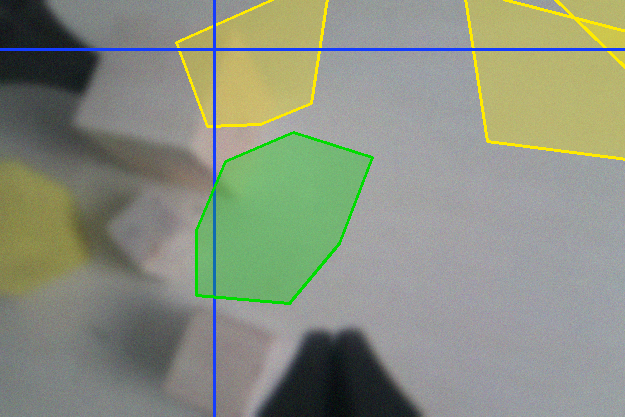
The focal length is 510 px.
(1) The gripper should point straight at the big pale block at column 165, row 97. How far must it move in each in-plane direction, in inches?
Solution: 3.6 inches to the left, 1.6 inches up
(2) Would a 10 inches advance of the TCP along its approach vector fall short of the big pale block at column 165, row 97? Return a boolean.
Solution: False
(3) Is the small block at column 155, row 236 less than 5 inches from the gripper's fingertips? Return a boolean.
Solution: False
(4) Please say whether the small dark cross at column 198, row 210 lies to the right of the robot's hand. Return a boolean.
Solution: False
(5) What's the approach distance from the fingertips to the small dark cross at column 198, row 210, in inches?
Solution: 9.5 inches
